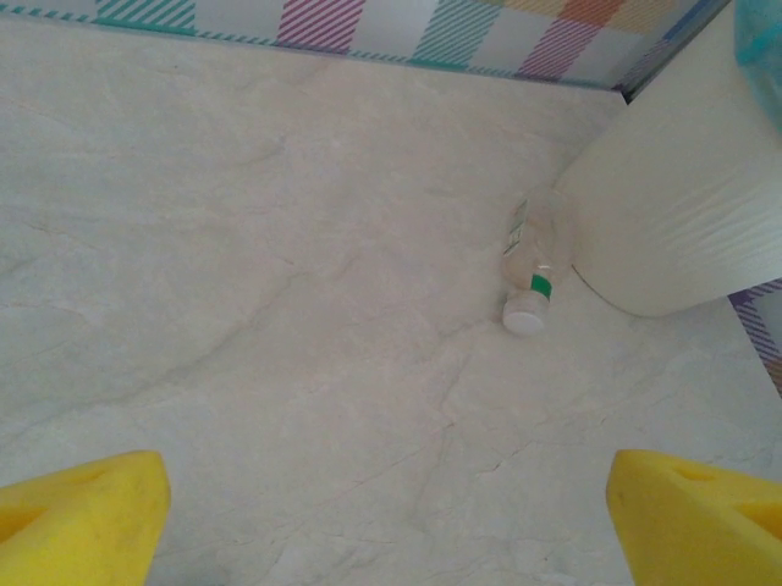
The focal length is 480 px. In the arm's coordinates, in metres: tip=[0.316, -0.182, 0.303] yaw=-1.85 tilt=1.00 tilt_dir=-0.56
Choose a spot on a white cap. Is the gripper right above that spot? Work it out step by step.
White cap: at (526, 311)
Going straight down, the gripper lands at: (226, 528)
Gap right in the image ≈ 0.237 m
Gap up in the image ≈ 0.180 m
Image right, in the arm's axes = (cos(yaw), sin(yaw)) = (cos(-1.85), sin(-1.85)) = (-0.276, -0.961)
Image up, in the arm's axes = (-sin(yaw), cos(yaw)) = (0.961, -0.276)
Move = gap right × image right + gap up × image up = 0.237 × (-0.276, -0.961) + 0.180 × (0.961, -0.276) = (0.108, -0.277) m
Target = tip + move = (0.316, -0.182) + (0.108, -0.277) = (0.424, -0.459) m
Length of the move = √(0.108² + (-0.277)²) = 0.297 m
Lined up (within 0.02 m)? 0.297 ≥ 0.02, so no
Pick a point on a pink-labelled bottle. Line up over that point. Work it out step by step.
Pink-labelled bottle: at (535, 256)
Going straight down, the gripper lands at: (226, 528)
Gap right in the image ≈ 0.258 m
Gap up in the image ≈ 0.243 m
Image right, in the arm's axes = (cos(yaw), sin(yaw)) = (cos(-1.85), sin(-1.85)) = (-0.276, -0.961)
Image up, in the arm's axes = (-sin(yaw), cos(yaw)) = (0.961, -0.276)
Move = gap right × image right + gap up × image up = 0.258 × (-0.276, -0.961) + 0.243 × (0.961, -0.276) = (0.162, -0.315) m
Target = tip + move = (0.316, -0.182) + (0.162, -0.315) = (0.478, -0.497) m
Length of the move = √(0.162² + (-0.315)²) = 0.354 m
Lined up before the move (within 0.02 m)? 0.354 ≥ 0.02, so no
